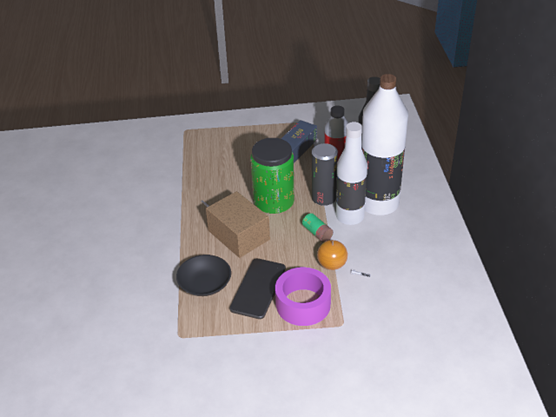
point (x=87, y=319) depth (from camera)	1.48 m
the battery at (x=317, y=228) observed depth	1.61 m
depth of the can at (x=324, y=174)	1.63 m
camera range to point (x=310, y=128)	1.84 m
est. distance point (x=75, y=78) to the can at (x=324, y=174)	2.34 m
